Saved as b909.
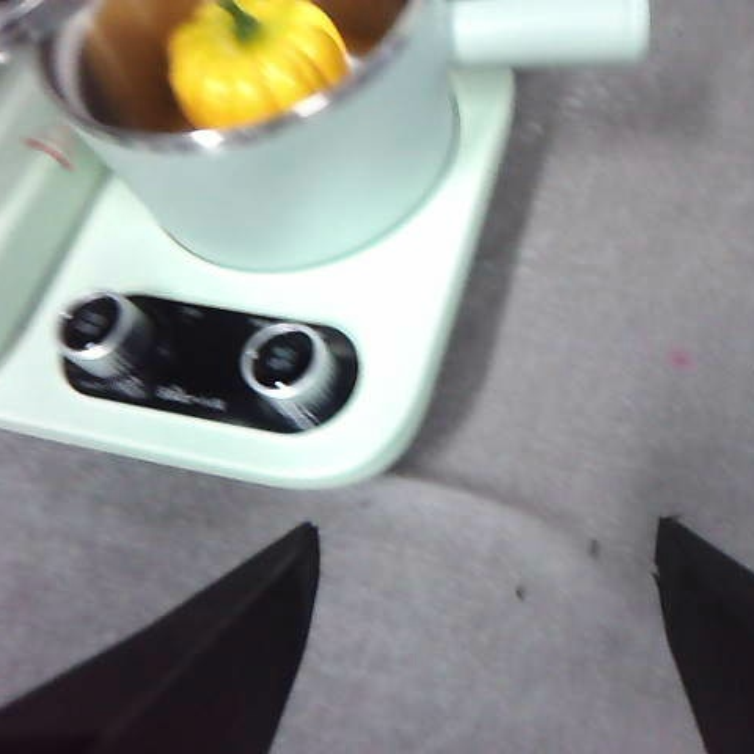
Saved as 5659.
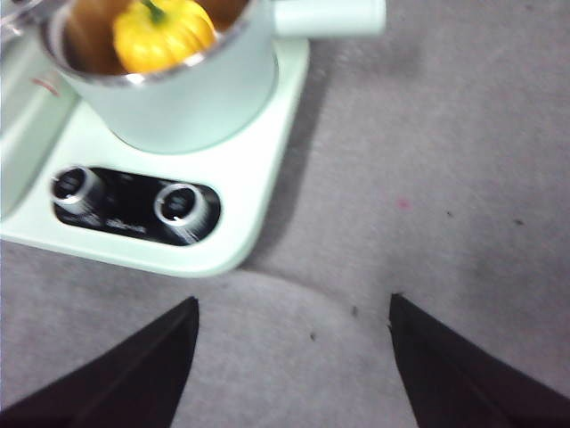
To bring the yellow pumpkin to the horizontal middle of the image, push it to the right.
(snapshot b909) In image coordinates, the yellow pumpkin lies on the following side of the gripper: left.
